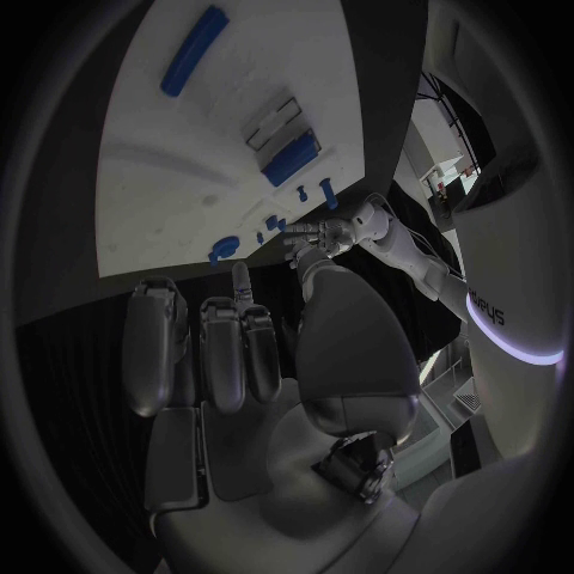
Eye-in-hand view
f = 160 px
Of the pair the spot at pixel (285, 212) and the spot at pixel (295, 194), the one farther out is the spot at pixel (285, 212).
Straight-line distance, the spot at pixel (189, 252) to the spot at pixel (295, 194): 22.2cm.
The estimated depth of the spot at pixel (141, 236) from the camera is 14.6cm.
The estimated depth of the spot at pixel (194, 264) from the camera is 35.3cm.
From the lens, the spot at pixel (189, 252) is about 28.3cm away.
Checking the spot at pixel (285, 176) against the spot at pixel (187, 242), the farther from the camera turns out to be the spot at pixel (187, 242).
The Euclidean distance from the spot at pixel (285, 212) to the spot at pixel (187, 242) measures 19.5cm.
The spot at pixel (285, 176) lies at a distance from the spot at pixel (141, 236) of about 17.9cm.
